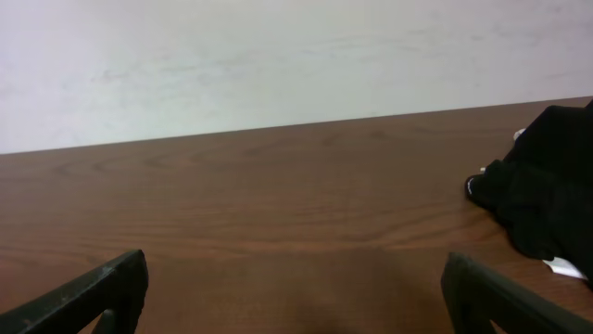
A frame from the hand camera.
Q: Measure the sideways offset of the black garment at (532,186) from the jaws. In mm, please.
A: Estimate: 238mm right.
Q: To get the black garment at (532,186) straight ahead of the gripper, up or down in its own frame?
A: Shift down.
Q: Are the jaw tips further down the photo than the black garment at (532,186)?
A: Yes.
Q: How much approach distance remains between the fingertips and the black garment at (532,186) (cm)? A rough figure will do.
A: Roughly 19cm ahead of the tips.
